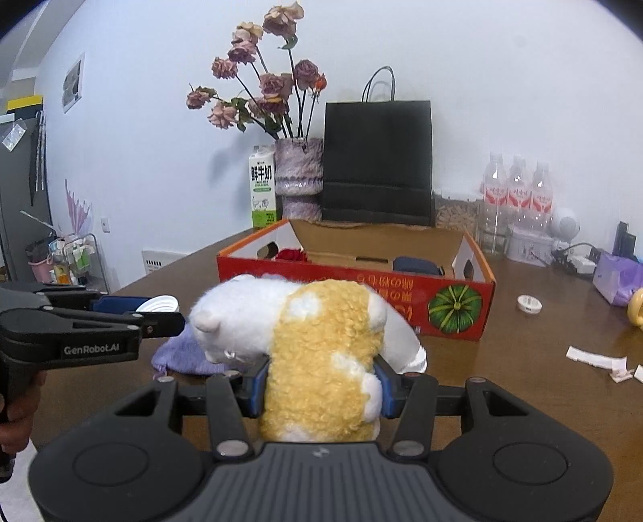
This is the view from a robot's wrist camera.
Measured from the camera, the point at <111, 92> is 38.0 in away.
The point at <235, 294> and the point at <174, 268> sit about 18.3 in from each other.
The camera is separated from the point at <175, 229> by 43.5 in.
